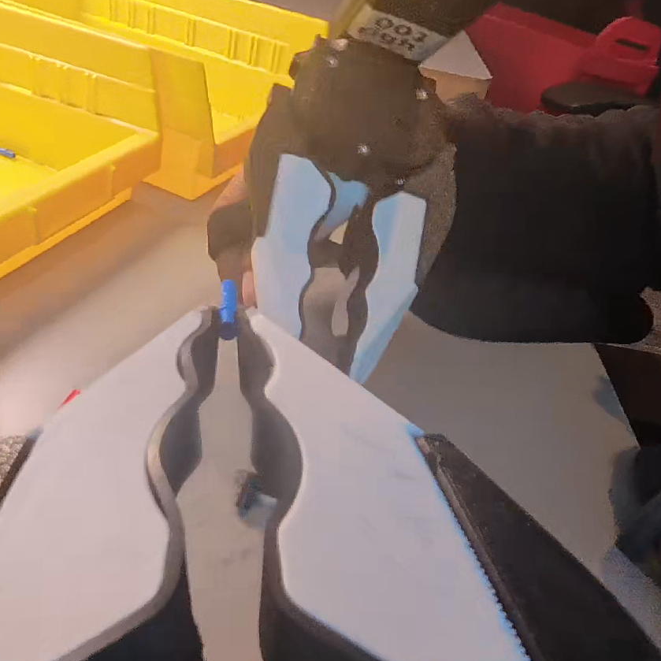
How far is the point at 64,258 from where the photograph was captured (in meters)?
0.381

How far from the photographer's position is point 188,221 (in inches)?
17.95

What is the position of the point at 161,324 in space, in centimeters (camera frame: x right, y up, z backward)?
(-9.7, 0.2, -35.0)

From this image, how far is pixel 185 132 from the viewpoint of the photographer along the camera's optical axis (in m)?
0.443

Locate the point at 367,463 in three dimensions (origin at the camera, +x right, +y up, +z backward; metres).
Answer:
(0.005, -0.020, -0.092)

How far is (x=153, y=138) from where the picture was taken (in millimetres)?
430

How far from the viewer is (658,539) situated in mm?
277

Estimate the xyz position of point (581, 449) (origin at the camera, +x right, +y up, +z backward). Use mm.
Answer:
(126, -64, -349)

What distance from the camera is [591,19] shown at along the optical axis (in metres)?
1.277

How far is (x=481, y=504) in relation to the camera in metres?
0.087

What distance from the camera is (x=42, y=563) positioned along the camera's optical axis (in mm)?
69

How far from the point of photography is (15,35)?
0.434 m
